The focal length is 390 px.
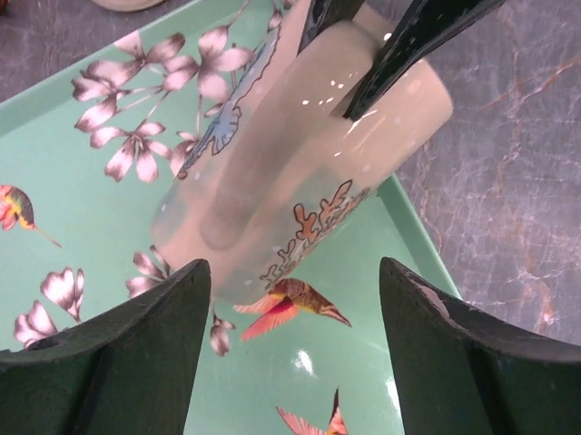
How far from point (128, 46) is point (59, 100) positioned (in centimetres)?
6.5

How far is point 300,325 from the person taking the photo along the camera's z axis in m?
0.242

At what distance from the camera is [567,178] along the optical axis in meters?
0.236

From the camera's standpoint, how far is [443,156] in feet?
0.814

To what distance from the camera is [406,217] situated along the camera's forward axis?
0.764 feet

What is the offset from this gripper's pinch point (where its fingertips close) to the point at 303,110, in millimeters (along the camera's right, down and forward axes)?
(3, -52, -31)

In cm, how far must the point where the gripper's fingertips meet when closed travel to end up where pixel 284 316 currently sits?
10.4

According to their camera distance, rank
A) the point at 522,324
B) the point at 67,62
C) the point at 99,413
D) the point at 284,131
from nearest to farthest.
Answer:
1. the point at 99,413
2. the point at 284,131
3. the point at 522,324
4. the point at 67,62

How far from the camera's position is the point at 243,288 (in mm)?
188

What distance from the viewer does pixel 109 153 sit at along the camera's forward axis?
276 millimetres

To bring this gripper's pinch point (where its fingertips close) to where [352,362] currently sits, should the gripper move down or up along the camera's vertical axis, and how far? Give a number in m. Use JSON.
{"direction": "down", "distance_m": 0.068}

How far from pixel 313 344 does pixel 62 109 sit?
243 mm

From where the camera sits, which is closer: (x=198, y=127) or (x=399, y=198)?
(x=399, y=198)

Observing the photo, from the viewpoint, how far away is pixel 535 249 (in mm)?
233

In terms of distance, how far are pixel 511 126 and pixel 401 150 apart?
0.401ft

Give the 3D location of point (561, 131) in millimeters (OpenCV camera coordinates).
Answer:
(169, -54, 240)

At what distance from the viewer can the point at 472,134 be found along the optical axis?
0.247 meters

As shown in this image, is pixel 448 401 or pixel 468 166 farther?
pixel 468 166

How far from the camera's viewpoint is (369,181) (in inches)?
6.84

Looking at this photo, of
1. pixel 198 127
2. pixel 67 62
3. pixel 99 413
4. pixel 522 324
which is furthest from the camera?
pixel 67 62

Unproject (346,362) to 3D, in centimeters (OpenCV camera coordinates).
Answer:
(3.4, 8.8, 23.5)

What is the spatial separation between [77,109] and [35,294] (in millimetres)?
133

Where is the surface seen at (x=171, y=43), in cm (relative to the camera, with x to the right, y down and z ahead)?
(-8.5, -12.4, 28.0)

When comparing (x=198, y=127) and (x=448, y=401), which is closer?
(x=448, y=401)

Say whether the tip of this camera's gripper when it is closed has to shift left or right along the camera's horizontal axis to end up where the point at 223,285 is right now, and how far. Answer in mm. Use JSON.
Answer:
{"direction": "left", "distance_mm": 32}

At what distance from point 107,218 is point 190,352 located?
18.1cm
